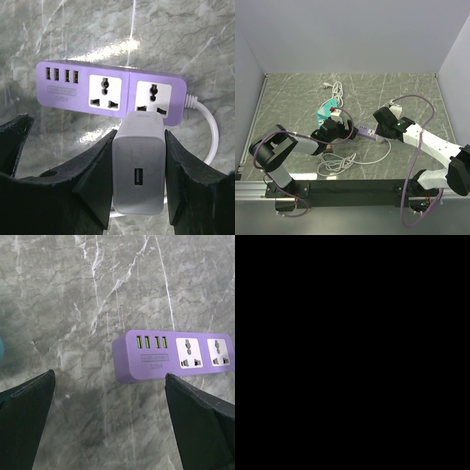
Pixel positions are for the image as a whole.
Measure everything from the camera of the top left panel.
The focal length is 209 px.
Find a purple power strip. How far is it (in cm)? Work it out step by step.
Location: (80, 88)
Endpoints: (106, 115), (113, 67)
Size in pixels = √((113 − 106)² + (115 − 67)²) = 49 px
Actual size ≈ 4.9 cm
Depth = focal length × actual size / size in pixels = 209 × 4.9 / 49 = 20.9 cm
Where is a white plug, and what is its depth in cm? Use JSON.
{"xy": [137, 175], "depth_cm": 12.2}
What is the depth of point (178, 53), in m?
0.219
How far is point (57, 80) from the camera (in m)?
0.218
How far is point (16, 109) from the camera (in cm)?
27.2
